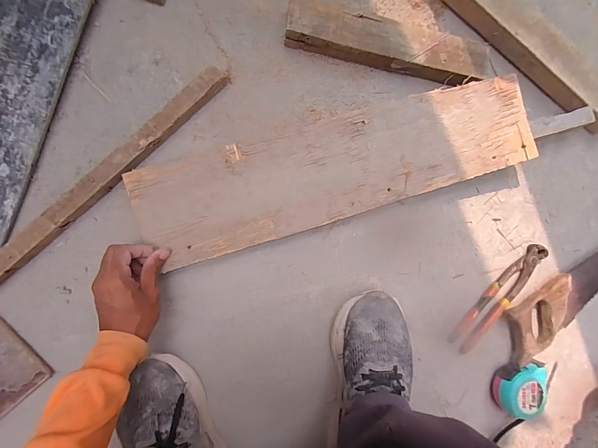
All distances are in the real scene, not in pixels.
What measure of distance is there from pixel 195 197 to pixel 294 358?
28.8 cm

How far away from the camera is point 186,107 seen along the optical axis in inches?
16.32

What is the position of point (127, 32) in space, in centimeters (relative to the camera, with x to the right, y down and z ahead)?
(-24.2, -27.0, 42.9)

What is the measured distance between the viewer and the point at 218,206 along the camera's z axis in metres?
0.430

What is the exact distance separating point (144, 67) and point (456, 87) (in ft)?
1.515

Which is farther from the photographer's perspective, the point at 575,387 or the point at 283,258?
the point at 575,387

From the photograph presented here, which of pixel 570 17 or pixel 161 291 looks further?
pixel 570 17

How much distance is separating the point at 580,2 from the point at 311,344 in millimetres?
748

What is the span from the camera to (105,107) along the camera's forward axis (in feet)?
1.404

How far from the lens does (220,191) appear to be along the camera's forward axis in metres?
0.429

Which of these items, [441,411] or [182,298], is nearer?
[182,298]

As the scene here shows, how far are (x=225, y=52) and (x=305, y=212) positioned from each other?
26.4 cm

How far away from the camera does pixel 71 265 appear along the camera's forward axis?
1.431 ft

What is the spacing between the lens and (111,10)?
426mm

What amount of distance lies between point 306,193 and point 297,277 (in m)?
0.131

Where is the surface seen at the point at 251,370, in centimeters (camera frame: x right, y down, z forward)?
(-7.4, 22.6, 47.1)

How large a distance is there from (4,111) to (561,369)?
92.5 cm

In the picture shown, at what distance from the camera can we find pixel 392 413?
0.315 metres

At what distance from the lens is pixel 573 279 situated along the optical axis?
496 millimetres

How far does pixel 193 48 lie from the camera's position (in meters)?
0.442

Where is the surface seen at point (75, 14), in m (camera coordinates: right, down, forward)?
(-0.290, -0.273, 0.396)
